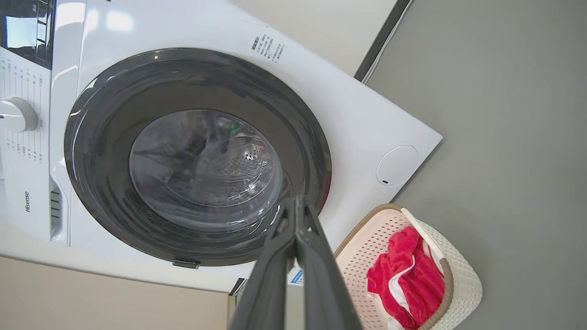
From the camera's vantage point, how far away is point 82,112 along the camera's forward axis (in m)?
0.35

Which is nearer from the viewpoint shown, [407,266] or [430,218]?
[407,266]

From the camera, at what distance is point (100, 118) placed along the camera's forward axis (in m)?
0.36

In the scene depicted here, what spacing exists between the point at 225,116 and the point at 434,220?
0.50 meters

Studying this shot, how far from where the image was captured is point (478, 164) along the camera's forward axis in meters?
0.46

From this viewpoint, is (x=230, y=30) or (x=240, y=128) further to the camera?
(x=240, y=128)

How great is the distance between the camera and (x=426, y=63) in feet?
2.15

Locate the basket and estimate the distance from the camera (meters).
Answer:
(463, 270), 0.321 meters

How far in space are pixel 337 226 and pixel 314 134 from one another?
0.30 m

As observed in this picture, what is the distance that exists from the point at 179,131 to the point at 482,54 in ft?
2.29

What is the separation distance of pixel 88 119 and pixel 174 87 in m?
0.15

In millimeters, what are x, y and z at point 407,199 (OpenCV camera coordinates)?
(295, 89, 586)

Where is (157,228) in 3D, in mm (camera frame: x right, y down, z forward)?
(-301, 139, 497)

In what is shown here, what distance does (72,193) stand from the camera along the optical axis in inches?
17.80

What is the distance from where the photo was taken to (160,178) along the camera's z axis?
1.575 feet

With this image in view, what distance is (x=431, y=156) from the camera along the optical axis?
22.00 inches

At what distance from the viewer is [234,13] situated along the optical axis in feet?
1.11
